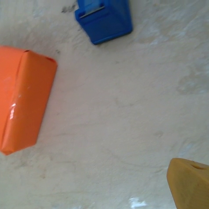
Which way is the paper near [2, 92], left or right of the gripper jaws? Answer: left
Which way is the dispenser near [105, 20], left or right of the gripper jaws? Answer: right
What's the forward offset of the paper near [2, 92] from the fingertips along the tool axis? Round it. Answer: roughly 16 centimeters
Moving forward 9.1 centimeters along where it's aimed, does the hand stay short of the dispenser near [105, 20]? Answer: yep
